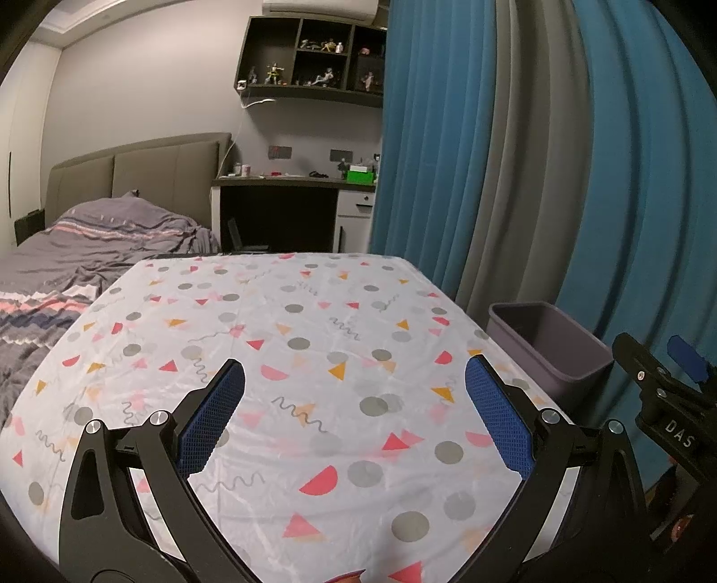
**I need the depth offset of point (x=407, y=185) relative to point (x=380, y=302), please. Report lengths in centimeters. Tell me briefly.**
58.5 centimetres behind.

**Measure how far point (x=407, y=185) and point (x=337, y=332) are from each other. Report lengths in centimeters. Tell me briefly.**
Straight line: 89.7 centimetres.

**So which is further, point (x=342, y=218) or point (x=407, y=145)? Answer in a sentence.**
Point (x=342, y=218) is further away.

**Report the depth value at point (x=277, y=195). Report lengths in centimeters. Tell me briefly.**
Roughly 159.8 centimetres.

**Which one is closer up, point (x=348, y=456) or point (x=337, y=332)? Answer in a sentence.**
That would be point (x=348, y=456).

